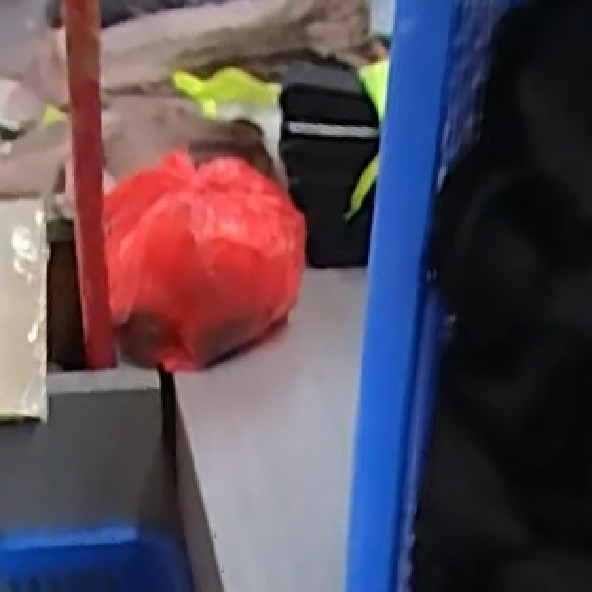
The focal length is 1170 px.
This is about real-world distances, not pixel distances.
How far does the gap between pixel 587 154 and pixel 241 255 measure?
1.794 feet

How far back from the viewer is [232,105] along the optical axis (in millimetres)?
1278

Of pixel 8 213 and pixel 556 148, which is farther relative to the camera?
pixel 8 213

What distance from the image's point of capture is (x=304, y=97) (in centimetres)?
109.6

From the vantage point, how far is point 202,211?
917 millimetres

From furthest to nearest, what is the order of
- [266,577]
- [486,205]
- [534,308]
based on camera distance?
[266,577] → [534,308] → [486,205]

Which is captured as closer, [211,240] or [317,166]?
[211,240]

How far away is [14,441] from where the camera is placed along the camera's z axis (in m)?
0.927

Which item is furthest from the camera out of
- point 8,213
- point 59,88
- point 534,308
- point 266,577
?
point 59,88

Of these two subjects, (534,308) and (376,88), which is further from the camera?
(376,88)

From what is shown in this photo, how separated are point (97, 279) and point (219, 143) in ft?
1.222

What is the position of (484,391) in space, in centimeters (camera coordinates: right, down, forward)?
(8.1, 4.2, 51.5)

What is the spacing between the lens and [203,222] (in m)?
0.909

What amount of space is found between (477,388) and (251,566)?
252 mm

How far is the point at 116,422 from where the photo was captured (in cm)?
92.0

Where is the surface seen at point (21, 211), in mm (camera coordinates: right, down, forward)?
(-279, -86, 1197)

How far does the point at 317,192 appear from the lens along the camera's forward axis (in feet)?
3.535

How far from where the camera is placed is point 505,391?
0.510m

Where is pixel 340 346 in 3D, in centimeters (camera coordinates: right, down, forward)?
(3.8, 4.3, 101.2)

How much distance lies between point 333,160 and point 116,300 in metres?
0.231

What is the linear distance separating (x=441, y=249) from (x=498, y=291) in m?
0.034

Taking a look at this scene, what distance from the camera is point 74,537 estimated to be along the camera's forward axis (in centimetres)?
93.7

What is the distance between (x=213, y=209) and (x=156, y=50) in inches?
22.60
